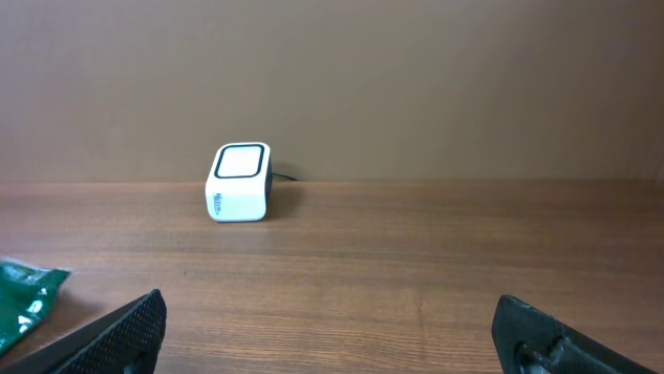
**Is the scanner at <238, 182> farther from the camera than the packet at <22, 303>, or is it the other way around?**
The scanner.

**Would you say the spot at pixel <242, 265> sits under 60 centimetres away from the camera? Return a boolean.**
True

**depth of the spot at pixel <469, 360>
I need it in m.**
0.292 metres.

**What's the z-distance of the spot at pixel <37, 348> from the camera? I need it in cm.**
31.9 centimetres.

